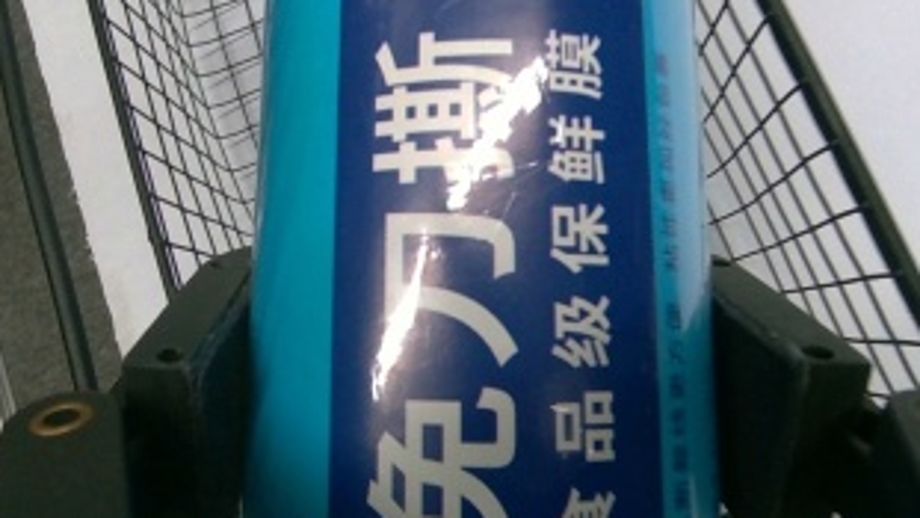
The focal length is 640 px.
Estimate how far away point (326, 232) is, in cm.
6.9
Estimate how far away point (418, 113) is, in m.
0.07
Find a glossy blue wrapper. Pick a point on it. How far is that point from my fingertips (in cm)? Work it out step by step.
Where the fingertips would meet: at (454, 263), depth ≈ 11.2 cm
Glossy blue wrapper: at (480, 451), depth ≈ 6.3 cm
Ahead = object depth - fingertip depth = 6.3 - 11.2 = -4.9 cm
Right of the fingertips ≈ -0.2 cm
Down from the fingertips ≈ 1.7 cm
Straight-line distance = sqrt(ahead^2 + right^2 + down^2) = sqrt((-4.9)^2 + (-0.2)^2 + 1.7^2) = 5.2 cm
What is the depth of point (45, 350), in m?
1.08
